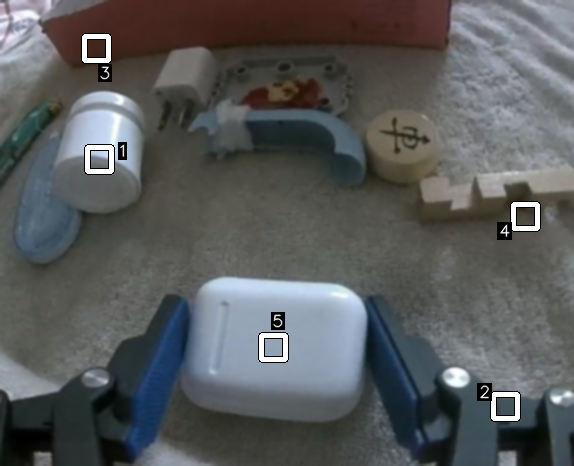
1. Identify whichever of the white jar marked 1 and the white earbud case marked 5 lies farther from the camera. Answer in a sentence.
Of the white jar marked 1 and the white earbud case marked 5, the one with the larger depth is the white jar.
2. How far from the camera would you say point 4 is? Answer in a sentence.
Looking through the camera, point 4 is about 126 millimetres away.
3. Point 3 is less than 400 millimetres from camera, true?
Yes.
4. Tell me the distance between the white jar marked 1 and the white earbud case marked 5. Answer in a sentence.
A string stretched from the white jar marked 1 to the white earbud case marked 5 would measure 99 millimetres.
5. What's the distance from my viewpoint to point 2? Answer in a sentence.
In camera coordinates, point 2 has a depth of 70 millimetres.
